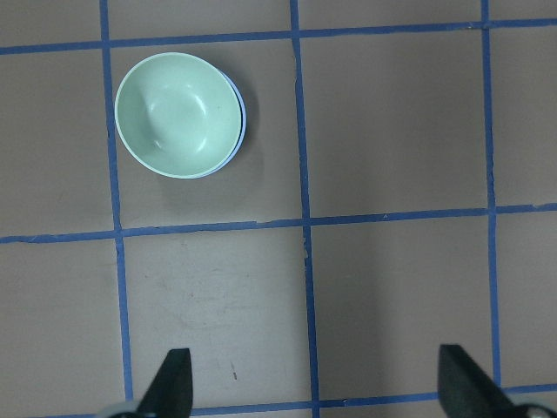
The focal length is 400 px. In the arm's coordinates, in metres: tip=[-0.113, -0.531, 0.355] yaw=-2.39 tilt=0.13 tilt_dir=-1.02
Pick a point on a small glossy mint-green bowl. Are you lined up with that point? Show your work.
Small glossy mint-green bowl: at (178, 115)
Going straight down, the gripper lands at: (286, 259)
Offset right in the picture ≈ -0.129 m
Offset up in the picture ≈ 0.184 m
Picture right, in the arm's axes = (cos(yaw), sin(yaw)) = (cos(-2.39), sin(-2.39)) = (-0.731, -0.683)
Picture up, in the arm's axes = (-sin(yaw), cos(yaw)) = (0.683, -0.731)
Move = offset right * picture right + offset up * picture up = -0.129 * (-0.731, -0.683) + 0.184 * (0.683, -0.731) = (0.220, -0.046) m
New position = tip + move = (-0.113, -0.531) + (0.220, -0.046) = (0.107, -0.577) m
Distance to move = sqrt(0.220^2 + (-0.046)^2) = 0.225 m
Lined up (within 0.02 m)? 0.225 >= 0.02, so no
